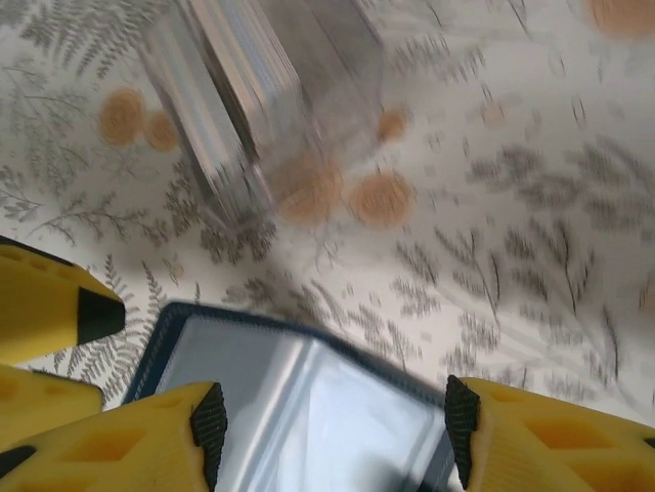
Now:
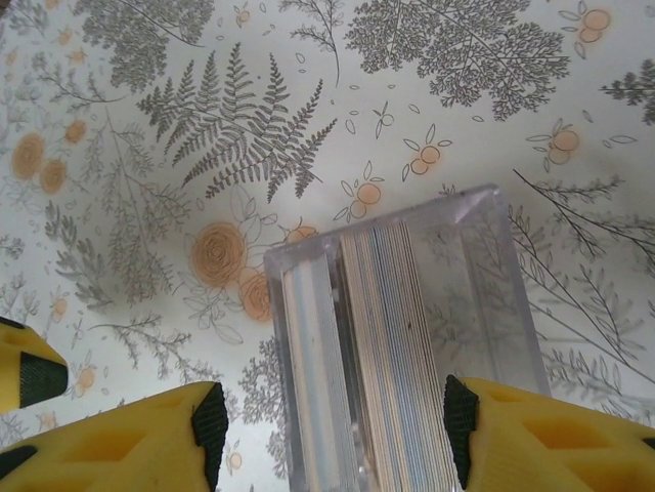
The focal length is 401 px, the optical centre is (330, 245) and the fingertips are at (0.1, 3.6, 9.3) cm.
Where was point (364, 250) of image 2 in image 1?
out of view
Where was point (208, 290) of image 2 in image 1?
[119, 149]
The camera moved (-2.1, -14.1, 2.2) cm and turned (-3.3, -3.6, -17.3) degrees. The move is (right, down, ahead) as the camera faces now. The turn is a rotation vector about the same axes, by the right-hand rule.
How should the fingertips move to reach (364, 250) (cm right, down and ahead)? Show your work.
In image 1: out of view, so can't triangulate
Estimated depth ≈ 13.8 cm
Right of the camera = (x − centre x) × depth ÷ focal length = (364 − 330) × 13.8 ÷ 401 = 1.2 cm
Down from the camera = (y − centre y) × depth ÷ focal length = (250 − 245) × 13.8 ÷ 401 = 0.2 cm
Offset = (right, down, depth) − fingertips = (1.2, 0.2, 13.8) − (0.1, 3.6, 9.3) = (1.1, -3.4, 4.5) cm
Is that point where the fingertips would close? no
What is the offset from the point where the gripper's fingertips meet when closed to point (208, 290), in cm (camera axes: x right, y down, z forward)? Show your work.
In image 1: (119, 149)
Lens distortion: small
With the camera's turn undone = (119, 149) rotated by (3.3, 3.6, 17.3) degrees = (187, 73)
Parallax in y = 73 − 290 = -217 px
Pixels from centre = 73 − 245 = -172 px
Depth = (focal length × move down − pixels from centre × move ahead) ÷ parallax = (401 × (-14.1) − (-172) × 2.2) ÷ (-217) = (-5654.1 − (-378.4)) ÷ (-217) = -5275.7 ÷ (-217) = 24.3 cm
Right of the camera = (x − centre x) × depth ÷ focal length = (208 − 330) × 24.3 ÷ 401 = -7.4 cm
Down from the camera = (y − centre y) × depth ÷ focal length = (290 − 245) × 24.3 ÷ 401 = 2.7 cm
Offset = (right, down, depth) − fingertips = (-7.4, 2.7, 24.3) − (0.1, 3.6, 9.3) = (-7.5, -0.9, 15.0) cm
Is that point where the fingertips would close? no
